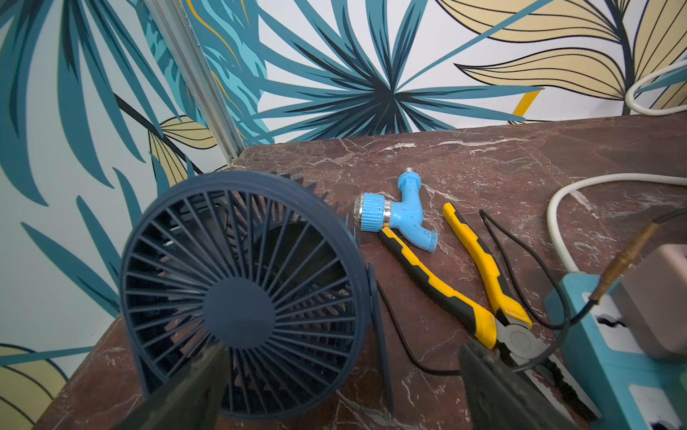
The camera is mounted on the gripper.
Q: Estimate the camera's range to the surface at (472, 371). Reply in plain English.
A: Along the camera's viewing axis, the surface at (472, 371) is 8.7 cm out.
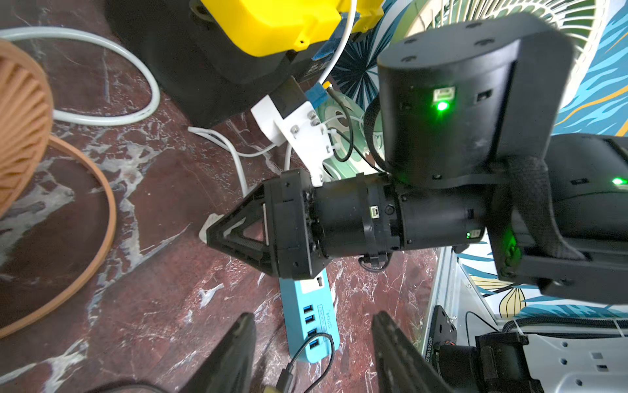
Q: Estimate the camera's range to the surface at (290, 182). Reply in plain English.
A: Along the camera's viewing axis, the surface at (290, 182) is 13.8 cm out.
